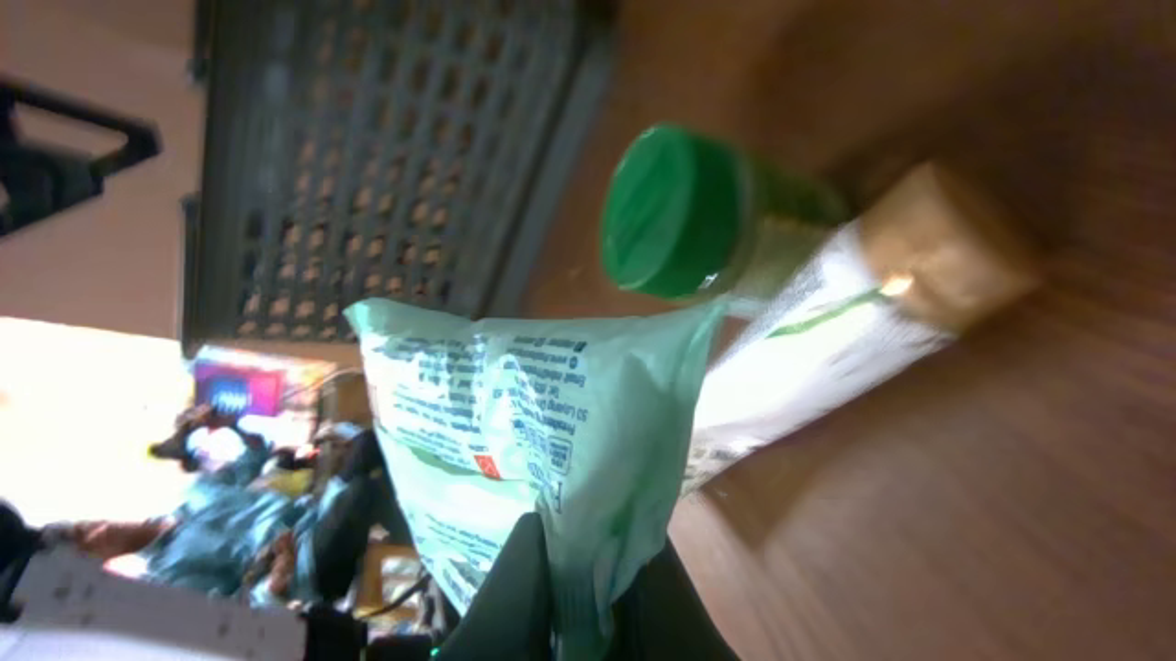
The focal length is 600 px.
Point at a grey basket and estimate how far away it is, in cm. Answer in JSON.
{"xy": [401, 111], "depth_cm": 44.2}
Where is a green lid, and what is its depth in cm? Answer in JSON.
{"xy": [675, 195], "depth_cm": 21.4}
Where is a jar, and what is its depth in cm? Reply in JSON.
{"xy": [721, 223], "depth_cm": 21.5}
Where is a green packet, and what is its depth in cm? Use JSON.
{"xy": [533, 412], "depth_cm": 9.8}
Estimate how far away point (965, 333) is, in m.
0.196
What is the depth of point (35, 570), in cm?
36.7
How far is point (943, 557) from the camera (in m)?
0.191
